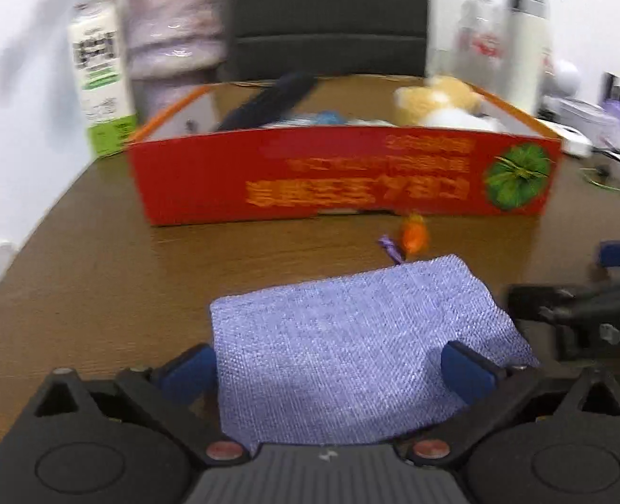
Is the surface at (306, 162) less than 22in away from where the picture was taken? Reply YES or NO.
YES.

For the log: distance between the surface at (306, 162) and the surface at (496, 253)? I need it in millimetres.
141

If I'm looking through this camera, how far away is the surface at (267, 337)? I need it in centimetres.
15.9

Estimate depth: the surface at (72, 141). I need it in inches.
19.9

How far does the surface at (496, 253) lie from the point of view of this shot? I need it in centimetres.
21.5

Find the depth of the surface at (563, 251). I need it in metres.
0.215

